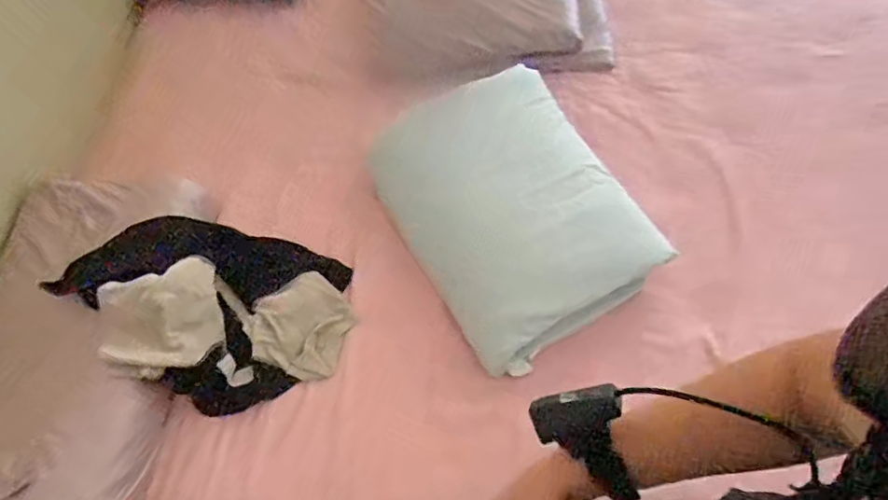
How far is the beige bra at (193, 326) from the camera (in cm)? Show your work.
Endpoints: (102, 317), (355, 320)
True size: about 41.1 cm
Size in pixels = sqrt((355 - 102)^2 + (320 - 317)^2) = 253 px
Focal length: about 540 px
Depth = focal length * true size / size in pixels = 540 * 41.1 / 253 = 87.7 cm
